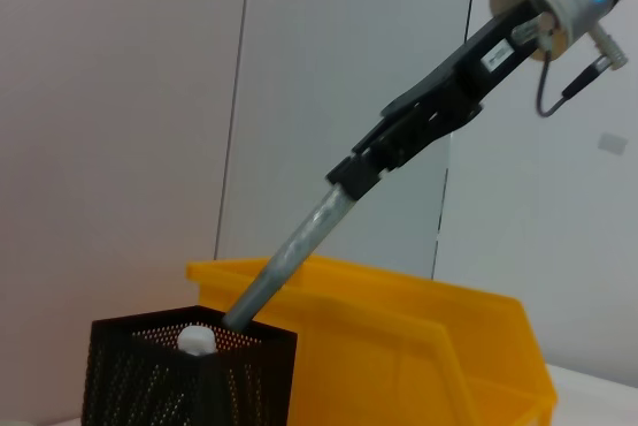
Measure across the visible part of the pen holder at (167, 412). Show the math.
True span ≈ 9.6 cm
Edges: (86, 382), (288, 403)
Span in pixels = √((288 - 86)² + (403 - 382)²) = 203 px
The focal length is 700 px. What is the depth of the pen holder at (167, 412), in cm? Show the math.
Distance from the camera = focal length · true span / span in pixels = 700 · 9.6 / 203 = 33.1 cm
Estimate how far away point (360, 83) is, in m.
0.72
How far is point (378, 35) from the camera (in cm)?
74.0
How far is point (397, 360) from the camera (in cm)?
37.7
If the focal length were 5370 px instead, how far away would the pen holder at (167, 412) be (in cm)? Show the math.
Distance from the camera = focal length · true span / span in pixels = 5370 · 9.6 / 203 = 254.0 cm
